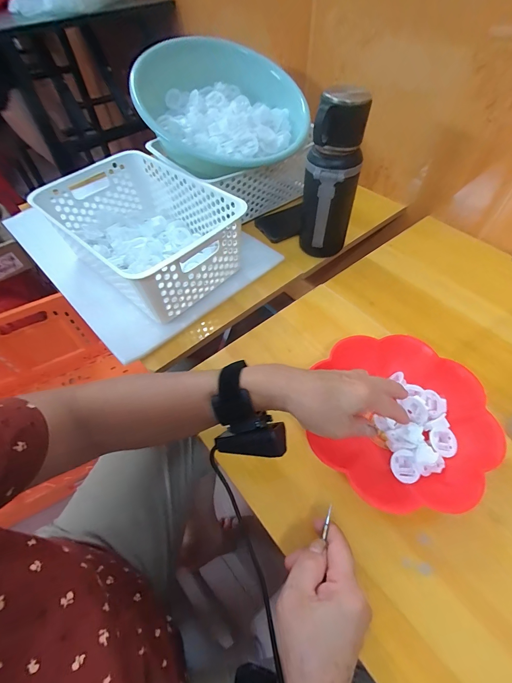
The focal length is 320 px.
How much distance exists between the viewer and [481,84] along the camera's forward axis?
0.47 meters

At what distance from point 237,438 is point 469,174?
1.940ft

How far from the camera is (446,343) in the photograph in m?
0.45

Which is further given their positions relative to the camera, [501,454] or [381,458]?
[381,458]

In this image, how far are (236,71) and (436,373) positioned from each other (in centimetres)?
62.8

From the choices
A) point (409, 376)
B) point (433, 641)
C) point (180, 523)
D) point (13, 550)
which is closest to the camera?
point (13, 550)

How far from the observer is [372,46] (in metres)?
0.53

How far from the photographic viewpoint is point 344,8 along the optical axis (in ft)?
1.98

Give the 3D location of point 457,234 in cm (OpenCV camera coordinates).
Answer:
(38.4, -20.4, 60.4)

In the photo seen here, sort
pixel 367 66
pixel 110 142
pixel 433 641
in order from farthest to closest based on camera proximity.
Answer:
1. pixel 110 142
2. pixel 367 66
3. pixel 433 641

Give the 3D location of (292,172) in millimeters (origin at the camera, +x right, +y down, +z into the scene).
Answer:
(67, -317, 595)

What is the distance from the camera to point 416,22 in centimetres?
47.7

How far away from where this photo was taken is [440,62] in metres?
0.50

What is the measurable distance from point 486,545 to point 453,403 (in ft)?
0.46

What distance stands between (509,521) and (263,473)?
10.09 inches

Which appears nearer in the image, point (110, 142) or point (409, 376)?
point (409, 376)

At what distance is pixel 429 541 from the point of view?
0.31 metres

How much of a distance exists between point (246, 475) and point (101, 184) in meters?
0.54

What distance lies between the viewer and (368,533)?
1.068 feet

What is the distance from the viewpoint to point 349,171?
442 millimetres

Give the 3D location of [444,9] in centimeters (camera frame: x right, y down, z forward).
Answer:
(26.7, -47.1, 45.0)

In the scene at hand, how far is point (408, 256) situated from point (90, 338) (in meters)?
0.86

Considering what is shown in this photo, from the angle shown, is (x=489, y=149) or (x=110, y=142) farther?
(x=110, y=142)
